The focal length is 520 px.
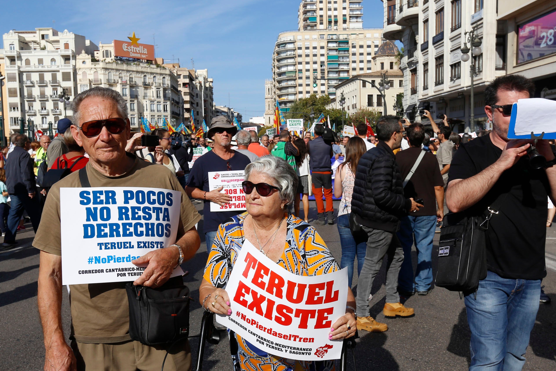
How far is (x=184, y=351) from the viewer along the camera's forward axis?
2.49 m

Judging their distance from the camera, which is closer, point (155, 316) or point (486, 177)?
point (155, 316)

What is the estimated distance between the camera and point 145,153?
11.8 m

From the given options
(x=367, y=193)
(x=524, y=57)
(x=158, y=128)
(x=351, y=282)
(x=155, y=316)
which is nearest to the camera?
(x=155, y=316)

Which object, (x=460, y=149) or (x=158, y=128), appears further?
(x=158, y=128)

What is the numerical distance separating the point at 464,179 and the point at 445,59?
3693cm

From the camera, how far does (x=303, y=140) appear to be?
562 inches

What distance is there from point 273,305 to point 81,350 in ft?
3.00

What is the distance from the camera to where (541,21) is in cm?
2603

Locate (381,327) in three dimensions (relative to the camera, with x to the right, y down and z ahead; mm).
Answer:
(1042, 1433, 5210)

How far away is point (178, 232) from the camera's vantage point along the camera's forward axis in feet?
8.68

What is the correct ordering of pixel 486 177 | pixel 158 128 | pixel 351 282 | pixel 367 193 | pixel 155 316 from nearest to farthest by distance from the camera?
pixel 155 316 → pixel 486 177 → pixel 367 193 → pixel 351 282 → pixel 158 128

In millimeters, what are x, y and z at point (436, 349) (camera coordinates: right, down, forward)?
(1460, 1509, 4767)

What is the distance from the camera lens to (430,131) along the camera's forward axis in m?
32.4

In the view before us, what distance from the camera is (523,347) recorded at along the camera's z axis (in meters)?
3.07

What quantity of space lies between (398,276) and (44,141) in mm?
9997

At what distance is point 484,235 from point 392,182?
7.63 ft

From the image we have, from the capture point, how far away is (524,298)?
299 centimetres

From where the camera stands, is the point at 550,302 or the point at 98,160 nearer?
the point at 98,160

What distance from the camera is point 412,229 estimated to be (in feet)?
21.6

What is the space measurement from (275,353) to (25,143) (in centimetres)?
1105

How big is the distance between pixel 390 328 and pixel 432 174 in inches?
79.2

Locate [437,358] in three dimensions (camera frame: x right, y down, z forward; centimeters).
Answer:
(140, 152, 454)
